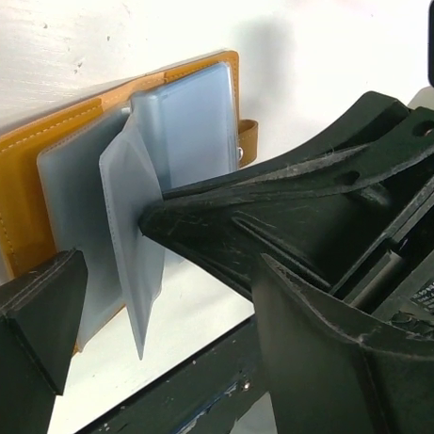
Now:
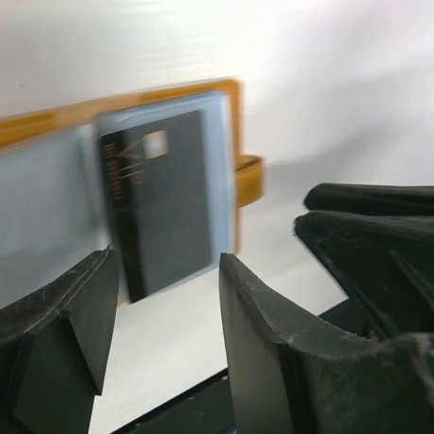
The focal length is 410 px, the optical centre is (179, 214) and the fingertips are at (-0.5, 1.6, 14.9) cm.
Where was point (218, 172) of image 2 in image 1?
[227, 139]
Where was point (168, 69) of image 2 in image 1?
[188, 47]
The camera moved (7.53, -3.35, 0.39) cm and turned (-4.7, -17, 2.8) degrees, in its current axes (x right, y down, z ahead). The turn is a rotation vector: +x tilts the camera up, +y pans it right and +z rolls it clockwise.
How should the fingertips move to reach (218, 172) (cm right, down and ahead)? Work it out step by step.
In image 1: (227, 139)
Lens distortion: small
With the camera's turn undone = (227, 139) rotated by (4.7, 17, -2.8) degrees = (356, 90)
Disparity in x = 356 − 218 = 138 px
Pixels from centre = 356 − 179 = 177 px
Depth = (focal length × move right − pixels from centre × move ahead) / disparity = (410 × 7.53 − 177 × 0.39) / 138 = (3087.3 − 69.03) / 138 = 3018.27 / 138 = 21.9 cm
Right of the camera = (x − centre x) × depth / focal length = (218 − 179) × 21.9 / 410 = 2.1 cm
Down from the camera = (y − centre y) × depth / focal length = (172 − 214) × 21.9 / 410 = -2.2 cm
Offset = (right, down, depth) − fingertips = (2.1, -2.2, 21.9) − (-0.5, 1.6, 14.9) = (2.6, -3.8, 7.0) cm
Between the fingers? no
